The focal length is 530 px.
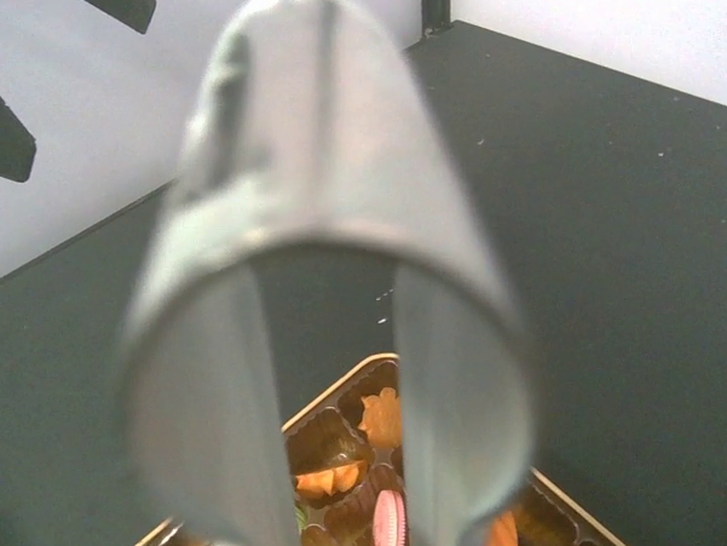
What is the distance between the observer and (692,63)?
528 millimetres

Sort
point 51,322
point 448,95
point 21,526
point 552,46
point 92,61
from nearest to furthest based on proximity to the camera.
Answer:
point 21,526
point 51,322
point 92,61
point 448,95
point 552,46

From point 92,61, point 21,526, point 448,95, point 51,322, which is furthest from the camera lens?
point 448,95

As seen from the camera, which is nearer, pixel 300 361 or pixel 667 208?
pixel 300 361

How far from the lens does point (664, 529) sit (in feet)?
0.89

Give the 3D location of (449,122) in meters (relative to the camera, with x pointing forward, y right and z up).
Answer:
(0.549, 0.090, 0.157)

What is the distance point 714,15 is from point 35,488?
67.6 centimetres

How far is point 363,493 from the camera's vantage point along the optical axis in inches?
10.25

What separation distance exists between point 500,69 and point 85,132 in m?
0.45

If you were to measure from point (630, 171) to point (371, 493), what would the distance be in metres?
0.36

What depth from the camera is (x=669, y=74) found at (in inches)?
21.71

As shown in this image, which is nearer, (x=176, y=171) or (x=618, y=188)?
(x=618, y=188)

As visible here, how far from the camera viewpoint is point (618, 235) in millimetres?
409

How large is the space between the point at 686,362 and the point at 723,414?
37 millimetres

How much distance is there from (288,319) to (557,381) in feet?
0.63

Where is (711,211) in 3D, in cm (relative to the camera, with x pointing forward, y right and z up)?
(41.4, 27.6, 4.9)

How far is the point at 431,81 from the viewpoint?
614 millimetres

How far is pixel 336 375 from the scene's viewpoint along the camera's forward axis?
354 millimetres

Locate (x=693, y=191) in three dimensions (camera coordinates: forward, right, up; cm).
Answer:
(43.2, 27.2, 6.7)

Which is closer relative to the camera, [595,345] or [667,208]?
[595,345]

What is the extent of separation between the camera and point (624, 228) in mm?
413

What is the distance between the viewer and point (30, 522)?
1.022 ft

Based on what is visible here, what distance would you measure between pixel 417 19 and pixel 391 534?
0.67 m
